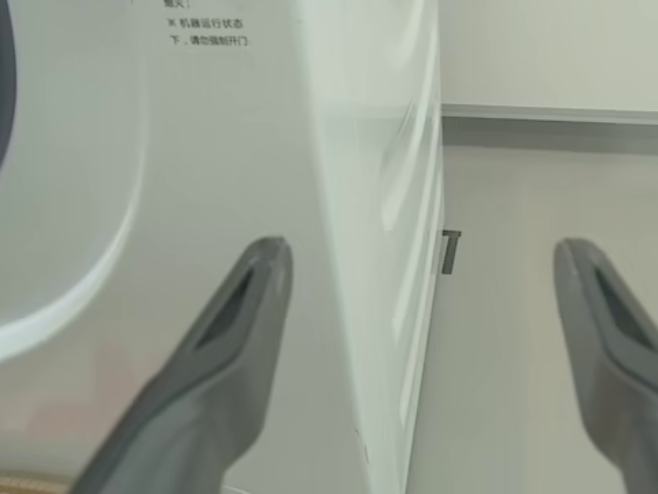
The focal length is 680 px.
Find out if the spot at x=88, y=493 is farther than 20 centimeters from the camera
Nope

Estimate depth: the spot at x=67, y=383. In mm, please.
403 millimeters

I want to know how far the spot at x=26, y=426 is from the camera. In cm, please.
43.9 centimeters

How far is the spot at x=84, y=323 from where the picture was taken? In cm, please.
36.7 centimeters

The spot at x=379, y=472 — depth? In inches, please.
17.1 inches

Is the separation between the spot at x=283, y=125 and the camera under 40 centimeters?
Yep

